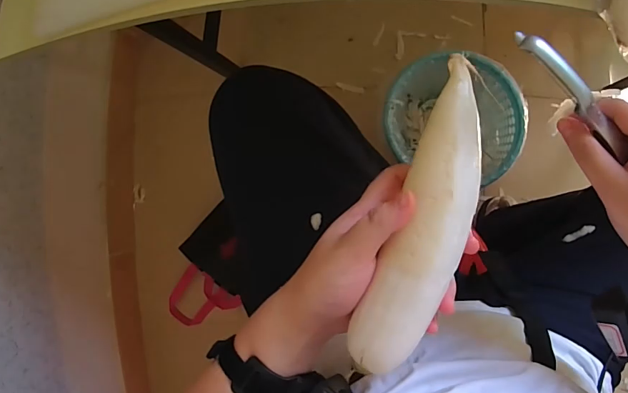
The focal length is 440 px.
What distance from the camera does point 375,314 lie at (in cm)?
27.2

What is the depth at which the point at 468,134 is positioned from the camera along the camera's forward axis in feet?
0.871

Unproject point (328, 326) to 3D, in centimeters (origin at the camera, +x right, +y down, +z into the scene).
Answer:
(0.9, 9.2, 30.1)

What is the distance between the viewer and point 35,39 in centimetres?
35.6

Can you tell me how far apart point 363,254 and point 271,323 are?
88mm

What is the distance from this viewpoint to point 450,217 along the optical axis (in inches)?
10.06

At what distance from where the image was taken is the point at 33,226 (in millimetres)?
788

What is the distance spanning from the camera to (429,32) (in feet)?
3.273

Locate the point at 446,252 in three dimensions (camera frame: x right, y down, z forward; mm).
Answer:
(82, 34, 260)

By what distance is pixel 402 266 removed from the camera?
264mm

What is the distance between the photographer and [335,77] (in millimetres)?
1049

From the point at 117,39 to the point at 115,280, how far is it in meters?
0.633

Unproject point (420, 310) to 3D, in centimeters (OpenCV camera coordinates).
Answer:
(6.6, 7.2, 26.3)

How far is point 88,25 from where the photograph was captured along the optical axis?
34.4 centimetres
